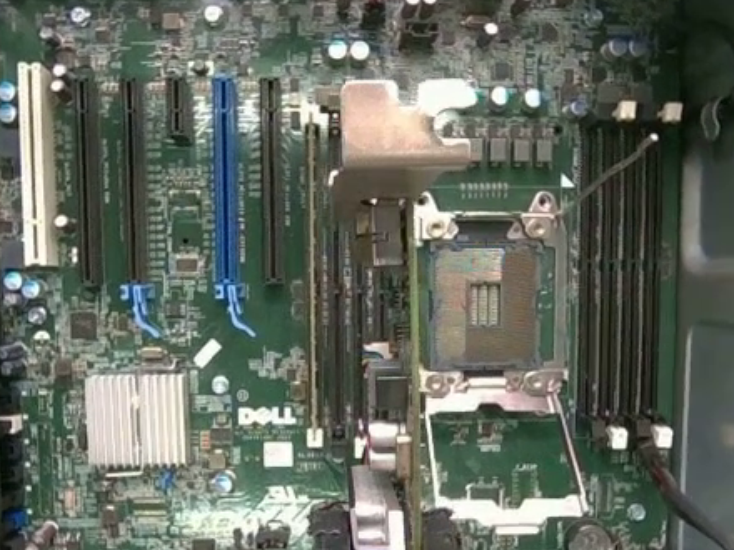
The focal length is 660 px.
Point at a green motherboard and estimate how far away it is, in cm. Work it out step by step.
Location: (239, 320)
Edge pixels: (5, 288), (673, 272)
Span in the image = sqrt((673 - 5)**2 + (288 - 272)**2) = 668 px
Actual span ~ 30.3 cm
Distance from the camera = focal length * actual span / span in the image = 660 * 30.3 / 668 = 29.9 cm
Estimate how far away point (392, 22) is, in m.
0.29
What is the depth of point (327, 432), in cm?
29.9
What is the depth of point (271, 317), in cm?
30.0
